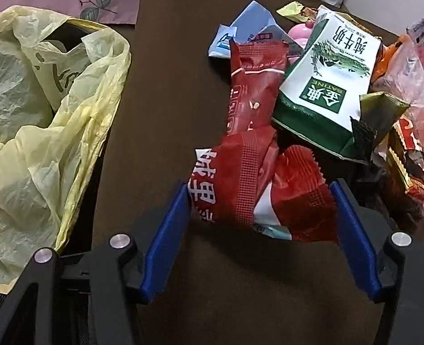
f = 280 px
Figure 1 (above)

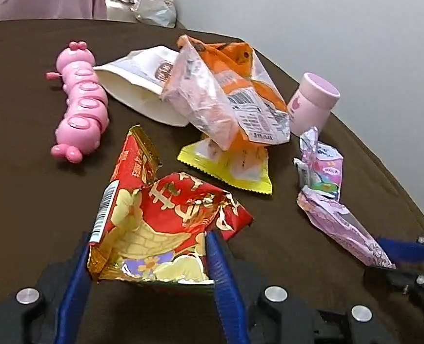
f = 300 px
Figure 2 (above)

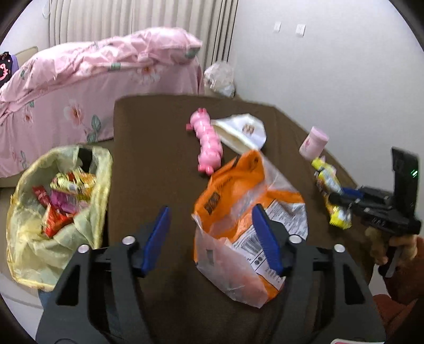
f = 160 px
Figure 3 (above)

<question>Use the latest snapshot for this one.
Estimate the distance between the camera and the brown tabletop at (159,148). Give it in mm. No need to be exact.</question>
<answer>246</answer>
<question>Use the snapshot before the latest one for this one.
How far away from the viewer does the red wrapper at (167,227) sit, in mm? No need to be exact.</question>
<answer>129</answer>
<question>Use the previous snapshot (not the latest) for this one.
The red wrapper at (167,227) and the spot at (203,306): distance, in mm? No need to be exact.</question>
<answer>59</answer>
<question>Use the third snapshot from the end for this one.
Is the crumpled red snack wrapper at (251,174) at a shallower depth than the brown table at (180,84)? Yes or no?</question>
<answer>yes</answer>
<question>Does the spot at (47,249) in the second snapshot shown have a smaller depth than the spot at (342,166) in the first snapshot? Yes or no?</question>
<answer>yes</answer>
